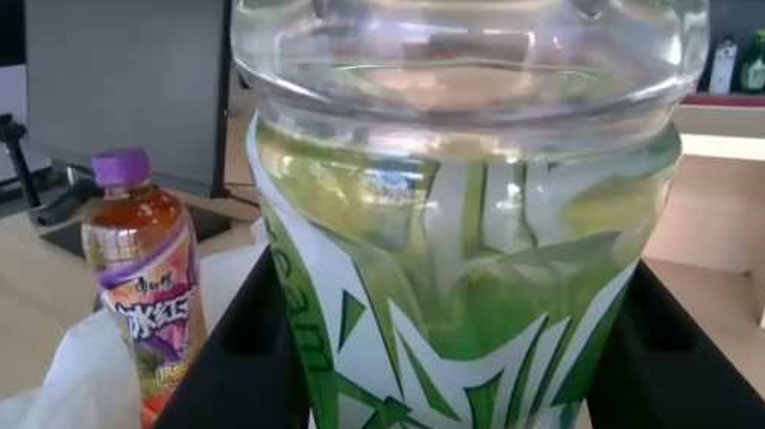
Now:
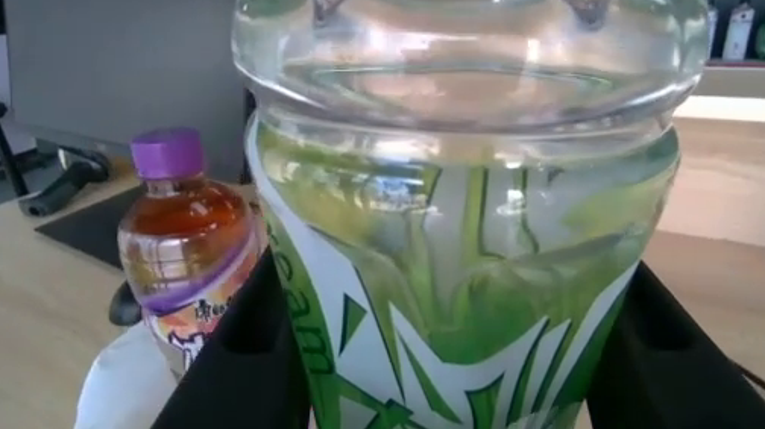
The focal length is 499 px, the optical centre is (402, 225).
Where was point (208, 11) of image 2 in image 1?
[190, 50]
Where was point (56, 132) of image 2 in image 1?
[65, 152]
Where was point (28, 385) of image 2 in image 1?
[19, 363]
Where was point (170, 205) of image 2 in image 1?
[123, 205]
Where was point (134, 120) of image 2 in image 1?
[129, 141]
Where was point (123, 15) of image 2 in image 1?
[123, 52]
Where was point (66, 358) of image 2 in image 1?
[54, 343]
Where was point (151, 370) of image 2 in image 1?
[109, 339]
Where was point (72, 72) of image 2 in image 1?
[79, 98]
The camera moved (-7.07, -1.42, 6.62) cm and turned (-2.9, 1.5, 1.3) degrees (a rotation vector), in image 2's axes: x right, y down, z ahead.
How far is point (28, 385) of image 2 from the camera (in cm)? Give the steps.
Match in image 1: (19, 363)
Lens distortion: small
With the camera's turn undone = (19, 363) rotated by (2.9, -1.5, -1.3) degrees = (6, 348)
Parallax in y = 348 − 385 = -37 px
Pixels from centre = 348 − 225 = 123 px
Depth = (focal length × move down − pixels from centre × move ahead) ÷ parallax = (499 × (-1.42) − 123 × 6.62) ÷ (-37) = (-708.58 − 814.26) ÷ (-37) = -1522.84 ÷ (-37) = 41.2 cm
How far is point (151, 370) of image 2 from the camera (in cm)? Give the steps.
Match in image 1: (109, 339)
Lens distortion: small
With the camera's turn undone = (109, 339) rotated by (2.9, -1.5, -1.3) degrees = (97, 321)
Parallax in x = 97 − 151 = -54 px
Pixels from centre = 97 − 402 = -305 px
Depth = (focal length × move right − pixels from centre × move ahead) ÷ parallax = (499 × (-7.07) − (-305) × 6.62) ÷ (-54) = (-3527.93 − (-2019.1)) ÷ (-54) = -1508.83 ÷ (-54) = 27.9 cm
